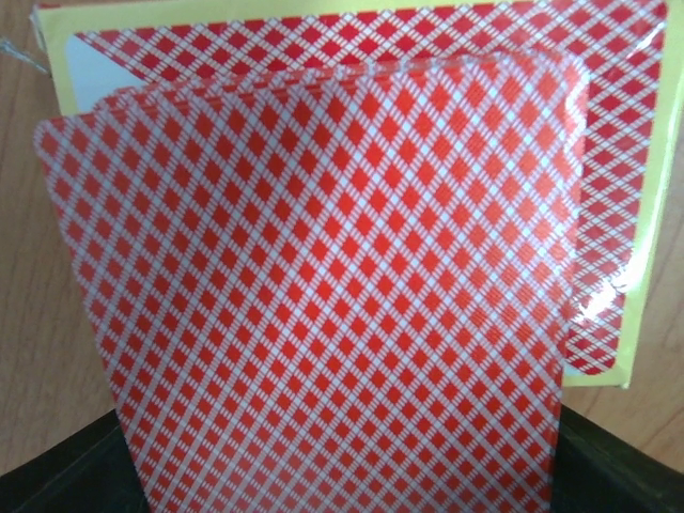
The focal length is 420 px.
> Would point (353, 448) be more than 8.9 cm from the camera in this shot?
No.
